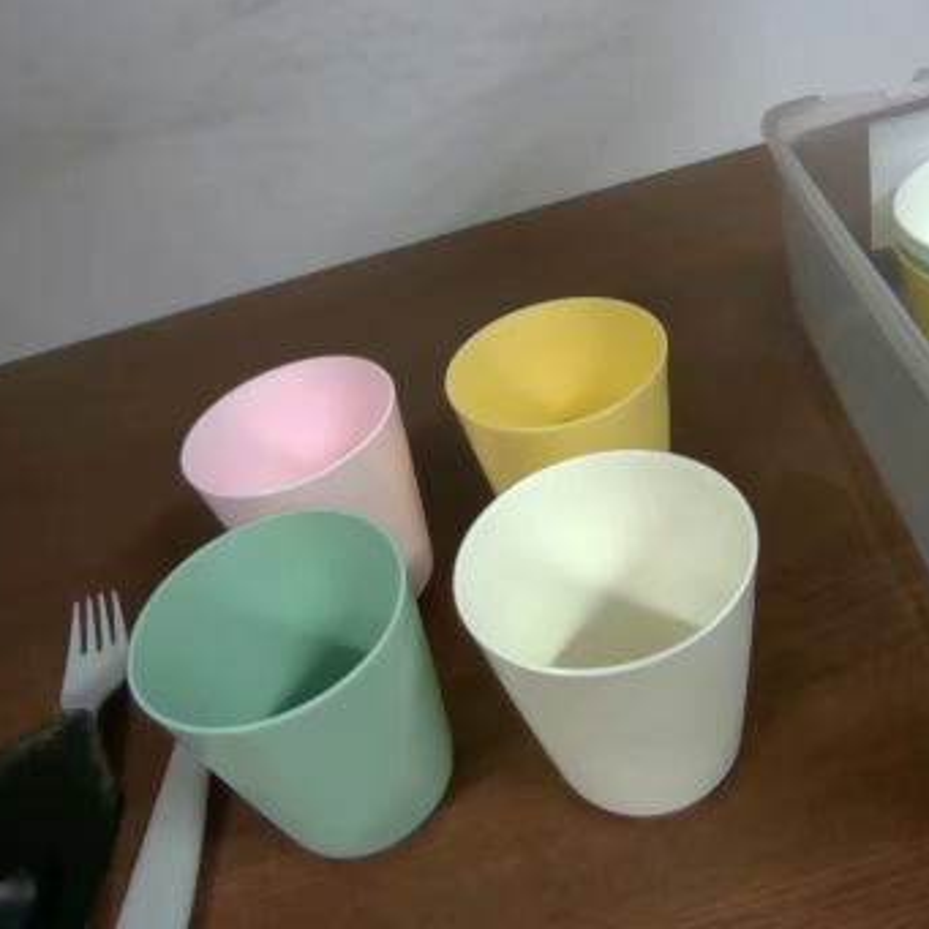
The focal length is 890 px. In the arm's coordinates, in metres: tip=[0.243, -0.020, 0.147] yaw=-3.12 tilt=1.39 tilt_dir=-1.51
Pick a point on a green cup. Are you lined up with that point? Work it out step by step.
Green cup: pixel (284, 682)
Spot straight below the gripper: below the image
Error right in the image: about -0.116 m
Error up in the image: about 0.129 m
Image right, in the arm's axes = (cos(yaw), sin(yaw)) = (cos(-3.12), sin(-3.12)) = (-1.000, -0.022)
Image up, in the arm's axes = (-sin(yaw), cos(yaw)) = (0.022, -1.000)
Move = error right * image right + error up * image up = -0.116 * (-1.000, -0.022) + 0.129 * (0.022, -1.000) = (0.119, -0.126) m
New position = tip + move = (0.243, -0.020) + (0.119, -0.126) = (0.362, -0.146) m
Length of the move = sqrt(0.119^2 + (-0.126)^2) = 0.173 m
Lined up (within 0.02 m)? 0.173 >= 0.02, so no
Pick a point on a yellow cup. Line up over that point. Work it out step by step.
Yellow cup: pixel (557, 380)
Spot straight below the gripper: below the image
Error right in the image: about -0.017 m
Error up in the image: about 0.227 m
Image right, in the arm's axes = (cos(yaw), sin(yaw)) = (cos(-3.12), sin(-3.12)) = (-1.000, -0.022)
Image up, in the arm's axes = (-sin(yaw), cos(yaw)) = (0.022, -1.000)
Move = error right * image right + error up * image up = -0.017 * (-1.000, -0.022) + 0.227 * (0.022, -1.000) = (0.022, -0.227) m
New position = tip + move = (0.243, -0.020) + (0.022, -0.227) = (0.265, -0.247) m
Length of the move = sqrt(0.022^2 + (-0.227)^2) = 0.228 m
Lined up already (within 0.02 m)? 0.228 >= 0.02, so no
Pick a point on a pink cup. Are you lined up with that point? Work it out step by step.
Pink cup: pixel (298, 448)
Spot straight below the gripper: below the image
Error right in the image: about -0.119 m
Error up in the image: about 0.215 m
Image right, in the arm's axes = (cos(yaw), sin(yaw)) = (cos(-3.12), sin(-3.12)) = (-1.000, -0.022)
Image up, in the arm's axes = (-sin(yaw), cos(yaw)) = (0.022, -1.000)
Move = error right * image right + error up * image up = -0.119 * (-1.000, -0.022) + 0.215 * (0.022, -1.000) = (0.124, -0.212) m
New position = tip + move = (0.243, -0.020) + (0.124, -0.212) = (0.367, -0.232) m
Length of the move = sqrt(0.124^2 + (-0.212)^2) = 0.246 m
Lined up (within 0.02 m)? 0.246 >= 0.02, so no
